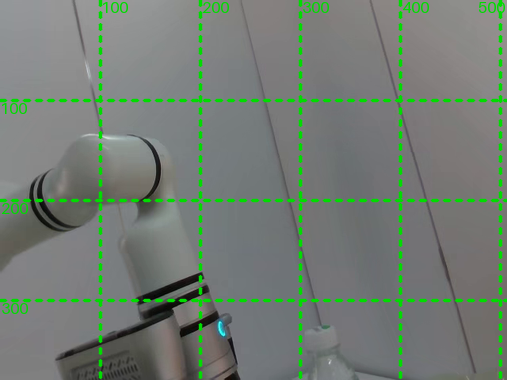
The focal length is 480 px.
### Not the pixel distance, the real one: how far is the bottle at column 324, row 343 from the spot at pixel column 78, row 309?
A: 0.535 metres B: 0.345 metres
A

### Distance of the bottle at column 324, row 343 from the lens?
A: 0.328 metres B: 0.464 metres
B

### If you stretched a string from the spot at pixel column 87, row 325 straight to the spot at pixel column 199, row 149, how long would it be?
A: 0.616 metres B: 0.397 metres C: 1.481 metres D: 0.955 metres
B

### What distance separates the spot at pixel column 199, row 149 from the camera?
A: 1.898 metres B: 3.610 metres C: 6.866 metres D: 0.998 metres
D

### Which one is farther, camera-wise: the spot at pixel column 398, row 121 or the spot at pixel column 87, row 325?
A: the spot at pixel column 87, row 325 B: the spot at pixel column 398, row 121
A

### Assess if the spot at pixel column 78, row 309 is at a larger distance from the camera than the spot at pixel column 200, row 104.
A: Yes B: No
B

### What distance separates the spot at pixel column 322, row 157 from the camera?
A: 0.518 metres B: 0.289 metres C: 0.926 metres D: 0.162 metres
C

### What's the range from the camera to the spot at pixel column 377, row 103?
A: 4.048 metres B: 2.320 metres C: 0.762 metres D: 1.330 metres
C

